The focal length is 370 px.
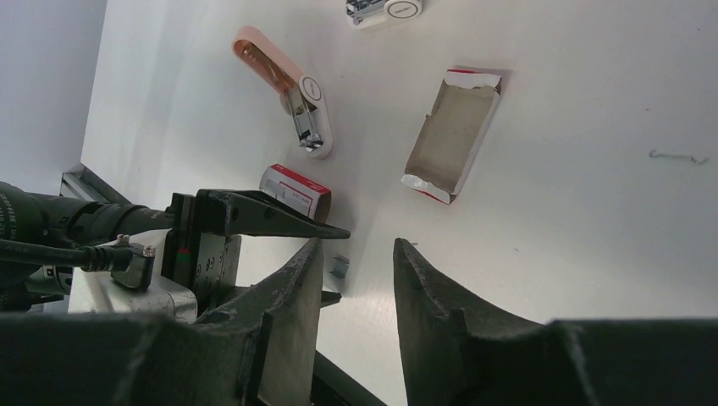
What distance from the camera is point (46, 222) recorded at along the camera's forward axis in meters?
0.186

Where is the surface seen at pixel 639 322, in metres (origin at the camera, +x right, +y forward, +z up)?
(0.026, 0.034, -0.011)

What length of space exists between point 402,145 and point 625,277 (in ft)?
0.495

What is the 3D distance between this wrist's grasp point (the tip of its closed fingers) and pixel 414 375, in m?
0.068

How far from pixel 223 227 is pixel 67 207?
9.9 centimetres

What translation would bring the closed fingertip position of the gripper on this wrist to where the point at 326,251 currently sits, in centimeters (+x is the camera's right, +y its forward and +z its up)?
(-2.7, 14.6, -2.2)

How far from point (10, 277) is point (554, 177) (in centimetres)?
27.2

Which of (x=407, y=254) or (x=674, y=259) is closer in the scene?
(x=407, y=254)

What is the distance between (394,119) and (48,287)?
0.748 ft

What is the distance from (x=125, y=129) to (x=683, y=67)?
0.621 metres

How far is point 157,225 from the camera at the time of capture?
198 millimetres

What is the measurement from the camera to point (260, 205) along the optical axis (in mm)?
208

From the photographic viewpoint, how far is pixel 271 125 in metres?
0.341

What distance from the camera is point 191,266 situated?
0.180m

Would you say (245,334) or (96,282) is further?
(96,282)

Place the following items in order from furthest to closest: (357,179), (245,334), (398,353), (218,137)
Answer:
(218,137) → (357,179) → (398,353) → (245,334)

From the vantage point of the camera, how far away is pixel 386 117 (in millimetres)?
267

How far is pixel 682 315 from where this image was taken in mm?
167

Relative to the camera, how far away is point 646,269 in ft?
0.576

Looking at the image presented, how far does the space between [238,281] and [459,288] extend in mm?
313

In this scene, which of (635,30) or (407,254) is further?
(635,30)

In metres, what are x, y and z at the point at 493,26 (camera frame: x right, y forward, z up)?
(0.081, 0.224, 0.109)

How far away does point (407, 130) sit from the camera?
0.842ft

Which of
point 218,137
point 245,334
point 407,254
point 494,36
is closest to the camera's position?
point 245,334

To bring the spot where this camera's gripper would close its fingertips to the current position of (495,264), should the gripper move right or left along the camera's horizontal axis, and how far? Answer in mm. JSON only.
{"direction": "right", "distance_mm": 82}

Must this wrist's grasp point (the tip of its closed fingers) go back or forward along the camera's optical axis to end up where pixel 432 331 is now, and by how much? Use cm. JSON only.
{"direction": "back", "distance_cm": 8.2}

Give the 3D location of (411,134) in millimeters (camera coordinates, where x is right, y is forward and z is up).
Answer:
(35, 255, 48)
